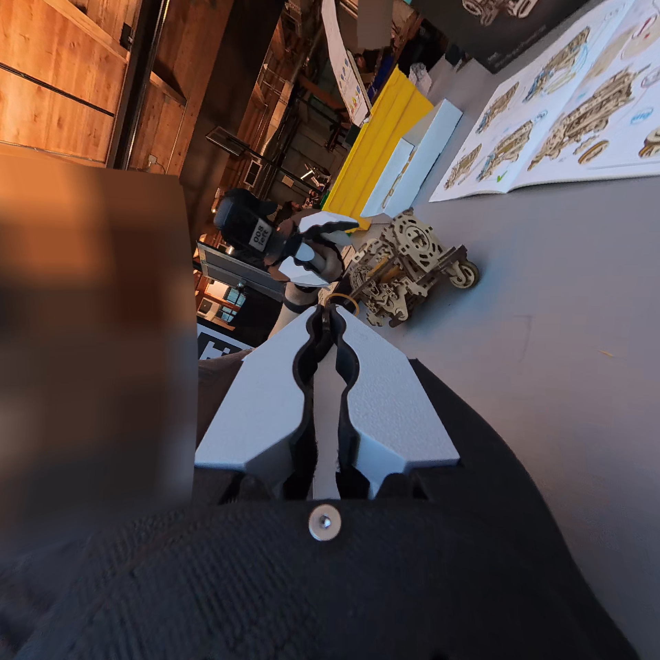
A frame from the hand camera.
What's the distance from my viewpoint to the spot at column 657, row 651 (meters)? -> Approx. 0.077 m
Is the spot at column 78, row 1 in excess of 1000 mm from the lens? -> Yes
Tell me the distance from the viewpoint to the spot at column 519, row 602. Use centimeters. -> Approx. 4.1 cm
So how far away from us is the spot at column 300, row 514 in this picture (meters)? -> Approx. 0.051 m
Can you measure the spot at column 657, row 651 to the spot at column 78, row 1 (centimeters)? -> Approx. 461.5 cm
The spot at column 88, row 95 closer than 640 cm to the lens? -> Yes
